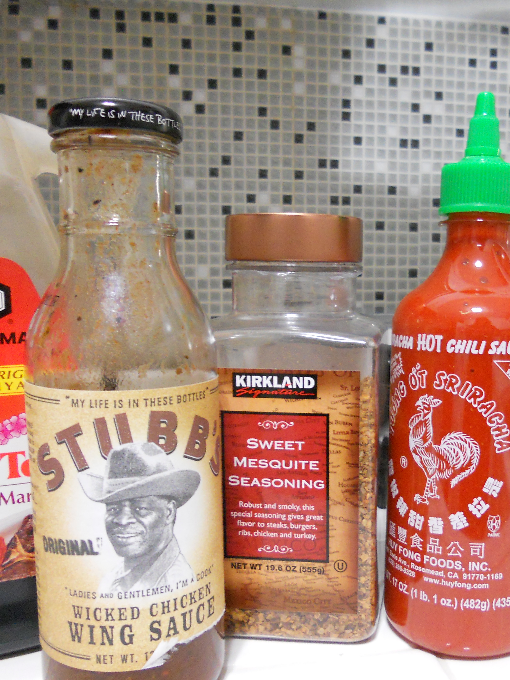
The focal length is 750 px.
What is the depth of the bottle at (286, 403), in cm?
32.7
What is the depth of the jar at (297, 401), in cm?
32.7
